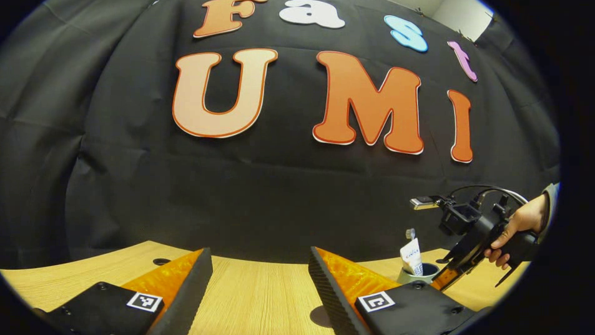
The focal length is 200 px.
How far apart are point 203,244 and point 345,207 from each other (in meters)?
0.45

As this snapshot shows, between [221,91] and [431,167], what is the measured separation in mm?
732

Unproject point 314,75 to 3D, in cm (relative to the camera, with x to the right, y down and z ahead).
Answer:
(6.2, -30.3, 53.4)

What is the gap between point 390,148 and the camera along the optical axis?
55.8cm

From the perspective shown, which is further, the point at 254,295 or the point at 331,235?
the point at 331,235

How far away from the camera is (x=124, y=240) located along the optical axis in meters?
0.47

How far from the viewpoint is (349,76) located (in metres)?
0.54

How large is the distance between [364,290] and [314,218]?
48.0 cm

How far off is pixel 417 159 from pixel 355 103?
0.29m

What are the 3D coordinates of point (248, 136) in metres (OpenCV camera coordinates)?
(-0.131, -0.095, 0.519)

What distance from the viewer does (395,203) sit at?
22.65 inches

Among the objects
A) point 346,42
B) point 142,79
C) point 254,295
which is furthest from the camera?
point 346,42

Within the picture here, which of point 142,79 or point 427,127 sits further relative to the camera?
point 427,127

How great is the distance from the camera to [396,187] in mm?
573

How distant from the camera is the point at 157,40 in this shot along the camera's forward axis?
1.496ft

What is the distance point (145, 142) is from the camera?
0.48 meters

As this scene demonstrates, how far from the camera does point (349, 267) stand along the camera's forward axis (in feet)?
0.36

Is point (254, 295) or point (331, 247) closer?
point (254, 295)

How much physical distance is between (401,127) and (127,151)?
2.821 feet

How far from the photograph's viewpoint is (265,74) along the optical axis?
51.4 cm

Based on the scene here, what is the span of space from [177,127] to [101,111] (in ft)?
0.96

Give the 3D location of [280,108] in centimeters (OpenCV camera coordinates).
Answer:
(-4.2, -18.4, 52.5)

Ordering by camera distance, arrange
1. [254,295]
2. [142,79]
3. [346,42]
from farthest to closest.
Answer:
[346,42] > [142,79] > [254,295]
